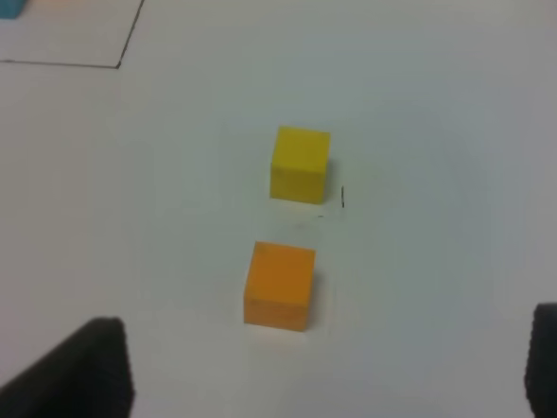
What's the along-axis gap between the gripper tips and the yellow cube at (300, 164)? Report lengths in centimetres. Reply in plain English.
The yellow cube at (300, 164) is 29.9 centimeters ahead.
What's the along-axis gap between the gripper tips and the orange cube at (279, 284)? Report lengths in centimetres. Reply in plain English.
The orange cube at (279, 284) is 21.4 centimeters ahead.
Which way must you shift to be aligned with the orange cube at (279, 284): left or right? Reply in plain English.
I'm going with left.
